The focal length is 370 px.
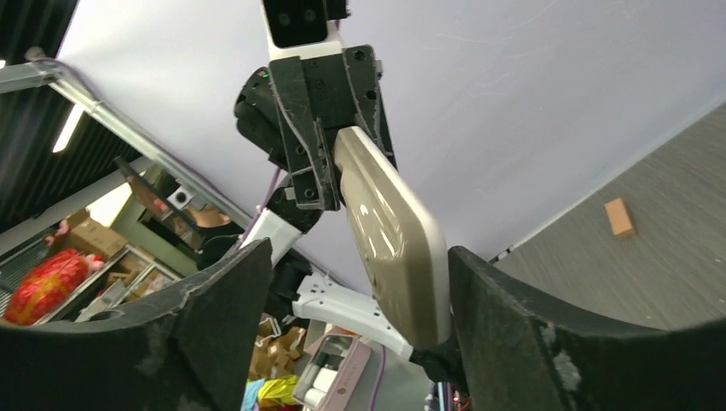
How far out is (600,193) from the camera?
0.664 m

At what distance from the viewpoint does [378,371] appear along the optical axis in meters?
0.810

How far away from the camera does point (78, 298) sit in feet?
10.648

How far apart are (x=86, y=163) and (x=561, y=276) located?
4.579 metres

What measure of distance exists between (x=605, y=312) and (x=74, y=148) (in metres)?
4.361

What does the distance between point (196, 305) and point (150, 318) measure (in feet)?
0.049

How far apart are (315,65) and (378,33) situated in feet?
1.478

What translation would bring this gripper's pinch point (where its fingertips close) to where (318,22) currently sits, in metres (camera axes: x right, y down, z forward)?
(-0.030, -0.147, 0.112)

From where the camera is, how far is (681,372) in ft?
0.142

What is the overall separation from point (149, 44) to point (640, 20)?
0.868 metres

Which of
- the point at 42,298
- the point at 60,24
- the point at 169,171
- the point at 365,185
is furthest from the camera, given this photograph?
the point at 42,298

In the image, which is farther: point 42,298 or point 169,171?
point 42,298

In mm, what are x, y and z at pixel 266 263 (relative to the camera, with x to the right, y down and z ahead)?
(-38, 22, 143)

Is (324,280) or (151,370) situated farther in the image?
(324,280)

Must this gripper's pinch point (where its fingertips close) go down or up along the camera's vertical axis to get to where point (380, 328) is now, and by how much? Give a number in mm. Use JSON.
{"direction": "down", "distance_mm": 163}

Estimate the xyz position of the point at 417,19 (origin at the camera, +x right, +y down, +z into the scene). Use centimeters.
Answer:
(9.0, -32.3, 63.5)

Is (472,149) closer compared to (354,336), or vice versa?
(472,149)

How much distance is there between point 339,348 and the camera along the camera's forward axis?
38.89 inches

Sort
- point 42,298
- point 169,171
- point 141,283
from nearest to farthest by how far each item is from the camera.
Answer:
1. point 169,171
2. point 42,298
3. point 141,283

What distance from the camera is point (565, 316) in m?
0.073

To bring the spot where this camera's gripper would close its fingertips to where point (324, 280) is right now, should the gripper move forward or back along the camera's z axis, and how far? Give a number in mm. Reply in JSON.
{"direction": "forward", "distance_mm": 447}

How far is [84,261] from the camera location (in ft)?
11.182

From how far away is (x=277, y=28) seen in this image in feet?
0.848

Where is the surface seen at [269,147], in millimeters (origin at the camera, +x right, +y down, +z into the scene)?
(-94, -58, 364)

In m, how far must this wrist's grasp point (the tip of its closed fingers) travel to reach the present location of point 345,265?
0.770

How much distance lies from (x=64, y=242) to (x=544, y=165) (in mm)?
4309

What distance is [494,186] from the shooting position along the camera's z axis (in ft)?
2.527
